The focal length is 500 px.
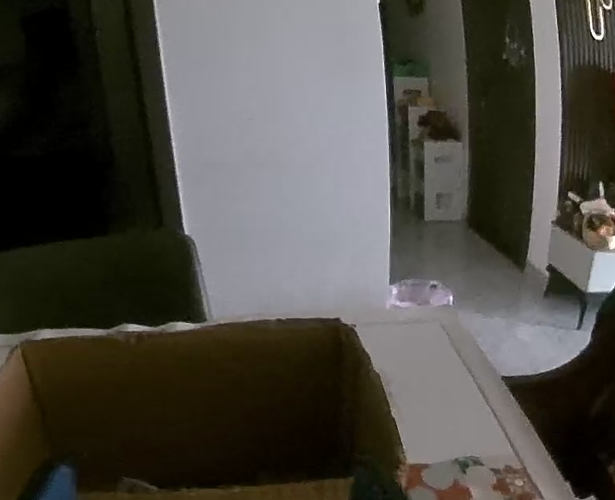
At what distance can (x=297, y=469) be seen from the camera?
0.356m

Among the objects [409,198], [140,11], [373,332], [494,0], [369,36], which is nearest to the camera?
[373,332]

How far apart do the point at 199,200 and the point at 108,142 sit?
0.372 m

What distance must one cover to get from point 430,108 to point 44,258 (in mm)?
3472

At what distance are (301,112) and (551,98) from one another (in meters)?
1.596

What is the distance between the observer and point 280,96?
1292 millimetres

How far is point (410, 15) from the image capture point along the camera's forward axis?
12.783 feet

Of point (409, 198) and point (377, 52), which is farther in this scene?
point (409, 198)

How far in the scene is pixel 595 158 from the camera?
7.204ft

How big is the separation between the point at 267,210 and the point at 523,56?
1.989 m

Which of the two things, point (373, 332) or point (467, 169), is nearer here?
point (373, 332)

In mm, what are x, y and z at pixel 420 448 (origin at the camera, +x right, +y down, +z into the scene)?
(105, 170, 407)

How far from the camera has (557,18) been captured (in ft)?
6.516

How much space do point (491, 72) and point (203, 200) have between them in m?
2.376

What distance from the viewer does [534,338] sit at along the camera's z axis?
1.990 metres

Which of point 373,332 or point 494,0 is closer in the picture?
point 373,332

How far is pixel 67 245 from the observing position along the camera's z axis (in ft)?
2.216

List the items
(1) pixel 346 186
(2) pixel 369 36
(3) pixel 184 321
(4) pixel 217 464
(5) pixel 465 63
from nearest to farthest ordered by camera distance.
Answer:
(4) pixel 217 464 < (3) pixel 184 321 < (2) pixel 369 36 < (1) pixel 346 186 < (5) pixel 465 63

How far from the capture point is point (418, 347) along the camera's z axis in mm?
573

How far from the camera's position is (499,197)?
2.990m

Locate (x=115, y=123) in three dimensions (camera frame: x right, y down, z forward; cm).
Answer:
(-56.3, -40.1, 139.5)

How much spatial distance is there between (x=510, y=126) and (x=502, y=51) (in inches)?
18.45

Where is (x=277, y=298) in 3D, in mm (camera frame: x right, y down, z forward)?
(-89, 146, 1485)
